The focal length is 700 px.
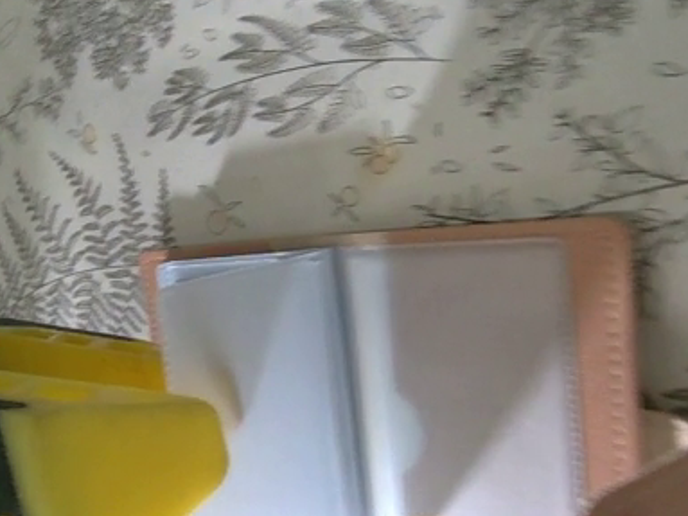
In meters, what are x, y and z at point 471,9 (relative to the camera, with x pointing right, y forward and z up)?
(0.029, 0.169, 0.058)

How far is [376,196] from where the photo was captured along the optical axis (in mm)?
190

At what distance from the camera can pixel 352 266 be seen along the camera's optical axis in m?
0.187

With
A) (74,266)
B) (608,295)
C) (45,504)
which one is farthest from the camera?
(74,266)

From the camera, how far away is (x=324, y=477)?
0.186m

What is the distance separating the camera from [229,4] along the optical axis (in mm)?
211

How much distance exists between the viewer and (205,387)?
0.524 ft

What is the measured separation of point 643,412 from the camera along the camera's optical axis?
0.500ft

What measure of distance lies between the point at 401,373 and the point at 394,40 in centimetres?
8.4

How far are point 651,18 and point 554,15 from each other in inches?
0.78

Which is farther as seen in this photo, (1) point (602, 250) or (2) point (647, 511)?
(1) point (602, 250)

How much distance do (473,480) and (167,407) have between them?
85mm

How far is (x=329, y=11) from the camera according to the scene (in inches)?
7.54

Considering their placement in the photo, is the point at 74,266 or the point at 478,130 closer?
the point at 478,130

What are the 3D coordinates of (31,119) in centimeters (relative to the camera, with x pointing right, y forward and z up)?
(-12.9, 28.0, 5.7)

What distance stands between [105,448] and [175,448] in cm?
1.5

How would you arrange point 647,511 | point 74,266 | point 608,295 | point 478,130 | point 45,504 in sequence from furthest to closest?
point 74,266, point 478,130, point 608,295, point 647,511, point 45,504

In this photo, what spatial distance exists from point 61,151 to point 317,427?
16.2cm

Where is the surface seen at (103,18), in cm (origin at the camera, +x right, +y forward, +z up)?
(-8.6, 24.6, 8.5)

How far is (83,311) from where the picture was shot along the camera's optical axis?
276 millimetres

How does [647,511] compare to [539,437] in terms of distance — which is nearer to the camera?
[647,511]

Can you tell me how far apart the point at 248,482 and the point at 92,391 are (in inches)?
2.53

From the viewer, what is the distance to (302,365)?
0.181 m
